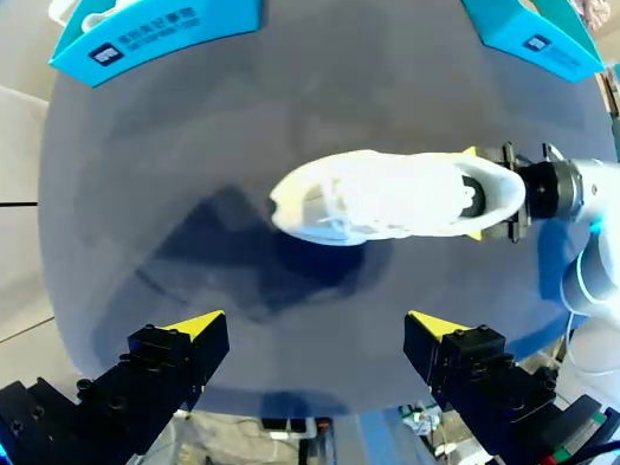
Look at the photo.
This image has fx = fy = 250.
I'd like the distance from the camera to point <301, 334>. 13.0 in
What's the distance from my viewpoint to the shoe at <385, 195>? 8.8 in
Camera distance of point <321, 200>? 9.5 in
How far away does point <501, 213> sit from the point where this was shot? 8.5 in
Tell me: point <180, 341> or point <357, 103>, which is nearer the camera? point <180, 341>
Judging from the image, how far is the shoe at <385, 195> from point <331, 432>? 31.4 in
